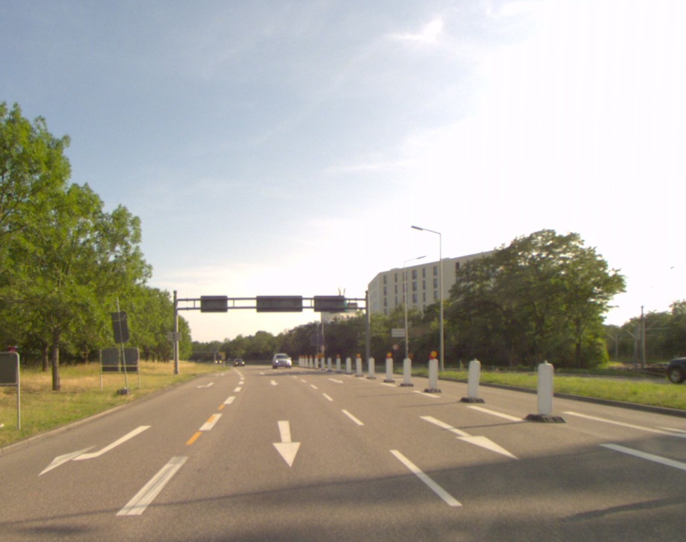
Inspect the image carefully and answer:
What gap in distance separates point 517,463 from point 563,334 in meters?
42.2

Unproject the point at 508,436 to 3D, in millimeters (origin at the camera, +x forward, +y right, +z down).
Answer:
(9757, 3025, 3101)

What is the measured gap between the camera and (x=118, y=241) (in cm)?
2368

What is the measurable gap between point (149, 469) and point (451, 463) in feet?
14.8

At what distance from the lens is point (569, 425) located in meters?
11.1

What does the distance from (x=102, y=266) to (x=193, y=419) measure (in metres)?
16.2

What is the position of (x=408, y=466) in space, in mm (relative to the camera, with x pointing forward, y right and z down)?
(7335, 936, 2809)

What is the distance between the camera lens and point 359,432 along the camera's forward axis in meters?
10.5

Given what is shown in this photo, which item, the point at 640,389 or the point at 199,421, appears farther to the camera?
the point at 640,389

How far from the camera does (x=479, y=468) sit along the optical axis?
7118 millimetres

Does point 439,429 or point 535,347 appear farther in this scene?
point 535,347

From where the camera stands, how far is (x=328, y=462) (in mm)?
7582

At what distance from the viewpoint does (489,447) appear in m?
8.70

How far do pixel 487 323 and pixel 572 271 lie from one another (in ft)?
38.0

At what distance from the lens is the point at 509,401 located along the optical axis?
15979mm

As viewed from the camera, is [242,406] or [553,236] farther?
[553,236]

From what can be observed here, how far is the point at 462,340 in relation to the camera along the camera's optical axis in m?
66.4

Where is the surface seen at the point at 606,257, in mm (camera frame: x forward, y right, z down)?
(45451, 20746, -683)

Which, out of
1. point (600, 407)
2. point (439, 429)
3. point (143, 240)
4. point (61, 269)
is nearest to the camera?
point (439, 429)

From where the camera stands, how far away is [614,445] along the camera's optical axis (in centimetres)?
887

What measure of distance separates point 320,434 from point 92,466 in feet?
14.9

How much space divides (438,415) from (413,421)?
4.42 ft

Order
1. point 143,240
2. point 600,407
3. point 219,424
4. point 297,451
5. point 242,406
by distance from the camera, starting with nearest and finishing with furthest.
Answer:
point 297,451 → point 219,424 → point 600,407 → point 242,406 → point 143,240
